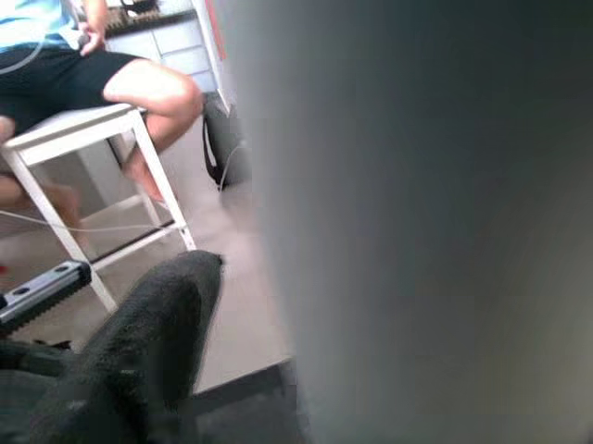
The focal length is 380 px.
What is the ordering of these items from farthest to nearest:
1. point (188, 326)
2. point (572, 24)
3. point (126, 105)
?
1. point (126, 105)
2. point (188, 326)
3. point (572, 24)

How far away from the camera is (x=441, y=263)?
69 millimetres

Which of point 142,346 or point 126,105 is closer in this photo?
point 142,346

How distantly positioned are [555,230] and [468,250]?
0.014 meters

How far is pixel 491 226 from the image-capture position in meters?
0.064

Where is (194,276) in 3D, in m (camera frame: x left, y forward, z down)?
(0.023, 0.086, 0.013)

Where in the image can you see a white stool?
(91, 128)

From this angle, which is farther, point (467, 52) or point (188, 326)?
point (188, 326)

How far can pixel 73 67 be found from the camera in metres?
0.988

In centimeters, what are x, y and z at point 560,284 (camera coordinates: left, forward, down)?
(-4.7, 6.6, 1.1)

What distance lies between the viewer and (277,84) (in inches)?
2.57

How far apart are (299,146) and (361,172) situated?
0.012 meters

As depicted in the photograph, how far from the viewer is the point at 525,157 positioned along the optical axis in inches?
2.30

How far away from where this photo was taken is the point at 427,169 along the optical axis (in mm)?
63

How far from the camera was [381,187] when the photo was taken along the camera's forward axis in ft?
0.218

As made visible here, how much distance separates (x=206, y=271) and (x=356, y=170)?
4.7cm

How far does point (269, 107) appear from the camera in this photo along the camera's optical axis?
2.65 inches

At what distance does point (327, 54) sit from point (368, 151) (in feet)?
0.057
